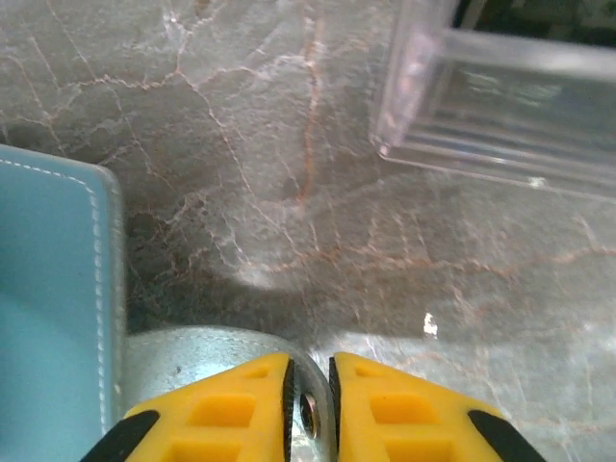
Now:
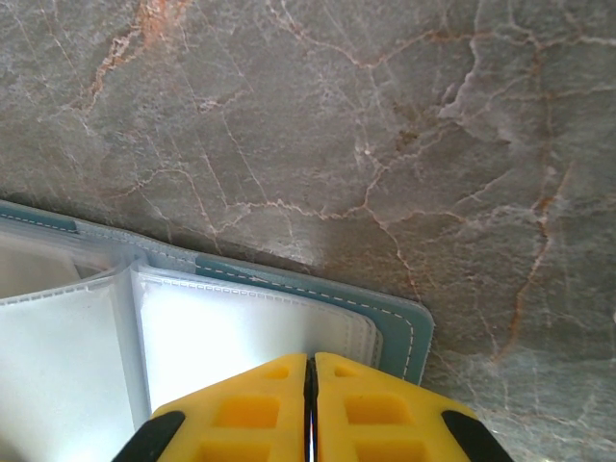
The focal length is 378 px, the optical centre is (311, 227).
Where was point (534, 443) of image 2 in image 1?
[342, 278]
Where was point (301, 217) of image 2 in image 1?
[127, 89]
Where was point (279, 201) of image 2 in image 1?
[106, 77]
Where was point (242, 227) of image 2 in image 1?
[75, 109]
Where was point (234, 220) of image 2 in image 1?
[67, 103]
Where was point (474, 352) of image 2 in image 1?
[284, 198]
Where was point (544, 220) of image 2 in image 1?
[311, 64]
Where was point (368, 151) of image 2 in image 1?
[174, 19]
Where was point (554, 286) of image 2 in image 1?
[329, 122]
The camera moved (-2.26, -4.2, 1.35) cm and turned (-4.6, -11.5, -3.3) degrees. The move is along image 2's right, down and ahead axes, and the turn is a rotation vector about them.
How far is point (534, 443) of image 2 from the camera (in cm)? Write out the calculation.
Match in image 1: (342, 278)
Lens distortion: small
Corrected for the turn = (342, 278) rotated by (4.6, 11.5, 3.3) degrees = (418, 253)
Parallax in y = 253 - 443 = -190 px
Pixels from centre = 253 - 227 = 26 px
Depth = (focal length * move down - pixels from centre * move ahead) / parallax = (378 * (-4.2) - 26 * 1.35) / (-190) = (-1587.6 - 35.1) / (-190) = -1622.7 / (-190) = 8.5 cm
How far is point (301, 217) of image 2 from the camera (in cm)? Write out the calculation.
Match in image 1: (127, 89)
Lens distortion: small
Corrected for the turn = (127, 89) rotated by (4.6, 11.5, 3.3) degrees = (218, 57)
Parallax in y = 57 - 217 = -160 px
Pixels from centre = 57 - 227 = -170 px
Depth = (focal length * move down - pixels from centre * move ahead) / parallax = (378 * (-4.2) - (-170) * 1.35) / (-160) = (-1587.6 - (-229.5)) / (-160) = -1358.1 / (-160) = 8.5 cm
